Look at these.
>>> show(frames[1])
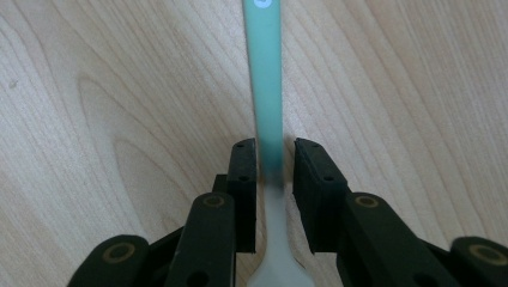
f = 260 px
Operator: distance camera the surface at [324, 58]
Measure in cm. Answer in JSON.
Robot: {"result_cm": 11.2}
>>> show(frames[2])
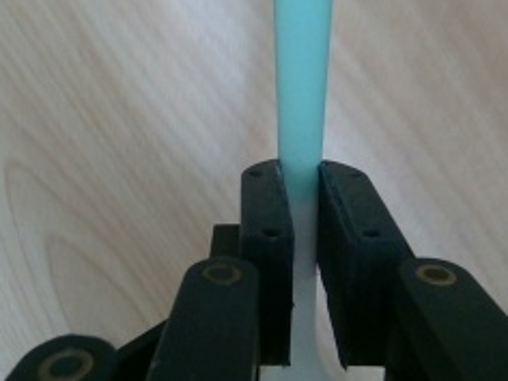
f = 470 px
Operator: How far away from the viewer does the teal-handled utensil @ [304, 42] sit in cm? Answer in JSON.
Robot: {"result_cm": 8.1}
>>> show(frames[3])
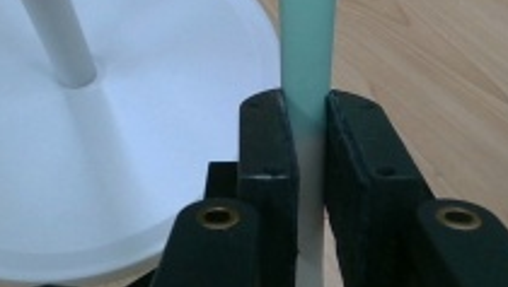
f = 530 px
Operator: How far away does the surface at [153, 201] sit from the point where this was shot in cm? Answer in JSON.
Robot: {"result_cm": 23.4}
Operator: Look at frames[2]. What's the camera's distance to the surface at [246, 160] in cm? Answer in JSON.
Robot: {"result_cm": 16.0}
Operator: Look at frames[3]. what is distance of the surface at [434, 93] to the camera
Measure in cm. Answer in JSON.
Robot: {"result_cm": 27.7}
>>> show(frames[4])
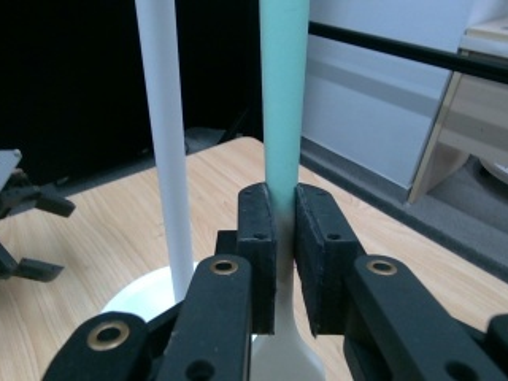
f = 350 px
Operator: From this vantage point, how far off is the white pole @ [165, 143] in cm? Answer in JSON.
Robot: {"result_cm": 20.8}
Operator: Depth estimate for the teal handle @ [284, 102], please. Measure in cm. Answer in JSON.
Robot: {"result_cm": 8.4}
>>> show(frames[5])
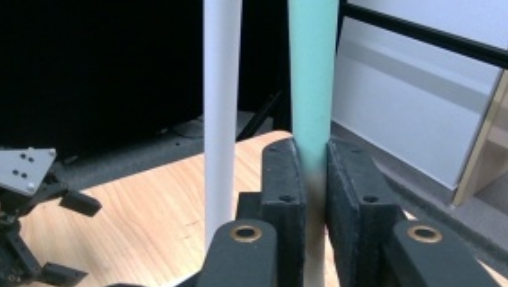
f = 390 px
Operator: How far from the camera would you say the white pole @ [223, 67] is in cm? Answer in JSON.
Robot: {"result_cm": 20.8}
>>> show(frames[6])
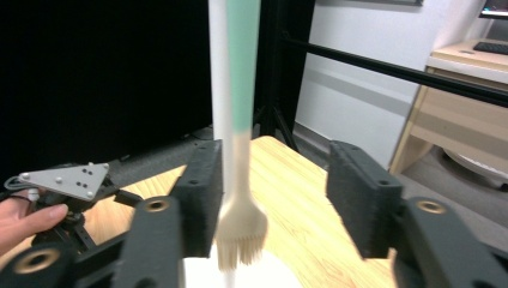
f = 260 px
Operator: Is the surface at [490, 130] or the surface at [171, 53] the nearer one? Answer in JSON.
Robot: {"result": "surface at [490, 130]"}
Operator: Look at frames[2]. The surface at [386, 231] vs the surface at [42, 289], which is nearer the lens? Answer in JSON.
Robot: {"result": "surface at [386, 231]"}
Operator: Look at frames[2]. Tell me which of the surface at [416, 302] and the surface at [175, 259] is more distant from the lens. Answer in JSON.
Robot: {"result": "surface at [175, 259]"}
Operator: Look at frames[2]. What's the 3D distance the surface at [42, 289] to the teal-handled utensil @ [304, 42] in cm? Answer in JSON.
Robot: {"result_cm": 12.4}
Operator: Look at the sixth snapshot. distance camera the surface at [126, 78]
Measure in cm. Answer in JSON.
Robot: {"result_cm": 132.7}
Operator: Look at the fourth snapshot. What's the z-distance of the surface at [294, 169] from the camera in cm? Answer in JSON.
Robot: {"result_cm": 9.6}
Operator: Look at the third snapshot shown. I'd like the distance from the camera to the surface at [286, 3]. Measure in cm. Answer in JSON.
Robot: {"result_cm": 8.7}
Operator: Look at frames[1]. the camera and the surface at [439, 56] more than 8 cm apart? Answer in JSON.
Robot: {"result": true}
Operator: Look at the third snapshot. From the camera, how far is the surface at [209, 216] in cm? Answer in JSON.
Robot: {"result_cm": 7.2}
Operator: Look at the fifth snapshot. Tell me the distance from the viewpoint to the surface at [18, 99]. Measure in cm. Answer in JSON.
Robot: {"result_cm": 136.3}
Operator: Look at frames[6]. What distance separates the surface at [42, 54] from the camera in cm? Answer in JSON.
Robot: {"result_cm": 106.9}
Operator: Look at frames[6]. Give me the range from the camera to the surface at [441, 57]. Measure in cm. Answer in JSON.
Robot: {"result_cm": 110.4}
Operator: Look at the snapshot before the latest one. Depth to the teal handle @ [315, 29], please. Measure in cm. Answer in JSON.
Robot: {"result_cm": 8.2}
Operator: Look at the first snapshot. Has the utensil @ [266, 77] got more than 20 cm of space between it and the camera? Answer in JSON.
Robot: {"result": false}
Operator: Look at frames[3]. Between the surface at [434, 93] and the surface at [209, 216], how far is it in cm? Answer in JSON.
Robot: {"result_cm": 23.2}
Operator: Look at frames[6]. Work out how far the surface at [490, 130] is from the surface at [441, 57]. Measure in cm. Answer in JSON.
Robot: {"result_cm": 36.1}
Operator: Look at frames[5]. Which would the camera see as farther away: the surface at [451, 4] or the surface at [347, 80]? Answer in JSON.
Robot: {"result": "surface at [347, 80]"}
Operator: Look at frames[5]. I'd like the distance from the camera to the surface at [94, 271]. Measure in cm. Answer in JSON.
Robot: {"result_cm": 46.0}
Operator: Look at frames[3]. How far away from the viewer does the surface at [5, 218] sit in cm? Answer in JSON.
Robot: {"result_cm": 22.9}
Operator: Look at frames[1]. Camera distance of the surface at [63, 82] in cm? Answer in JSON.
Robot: {"result_cm": 10.6}
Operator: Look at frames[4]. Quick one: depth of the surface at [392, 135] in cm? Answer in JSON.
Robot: {"result_cm": 145.3}
